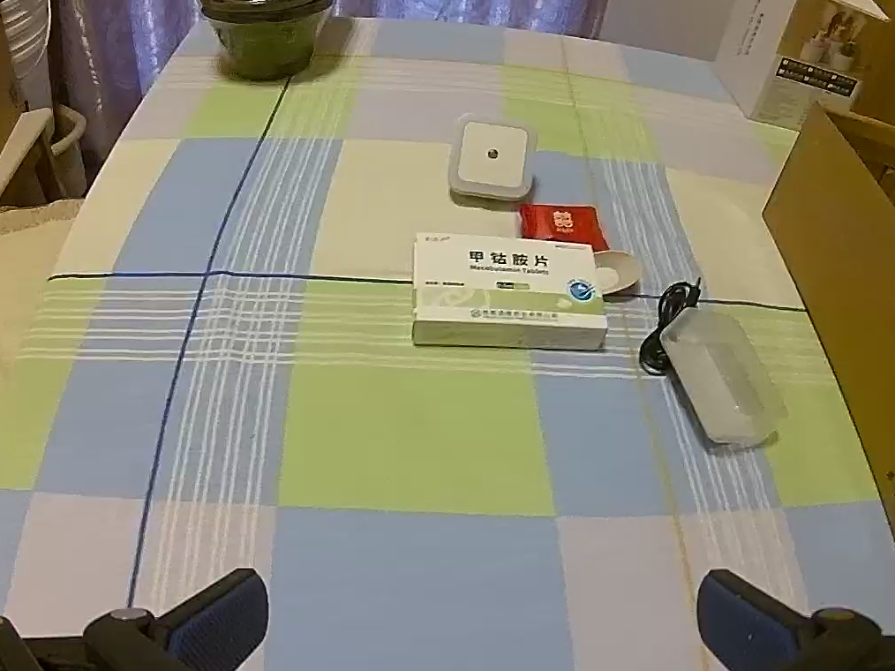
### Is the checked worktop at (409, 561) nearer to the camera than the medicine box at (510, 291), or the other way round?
Of the medicine box at (510, 291) and the checked worktop at (409, 561), the shallower in depth is the checked worktop.

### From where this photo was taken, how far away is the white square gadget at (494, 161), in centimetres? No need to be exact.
Looking through the camera, the white square gadget at (494, 161) is about 47 cm away.

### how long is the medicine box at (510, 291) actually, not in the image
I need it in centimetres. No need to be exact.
The overall length of the medicine box at (510, 291) works out to 12 cm.

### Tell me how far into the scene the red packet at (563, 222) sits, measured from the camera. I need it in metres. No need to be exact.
The distance from the camera to the red packet at (563, 222) is 0.46 m.

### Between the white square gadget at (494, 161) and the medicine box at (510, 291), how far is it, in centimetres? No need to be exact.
The direct distance between the medicine box at (510, 291) and the white square gadget at (494, 161) works out to 13 cm.

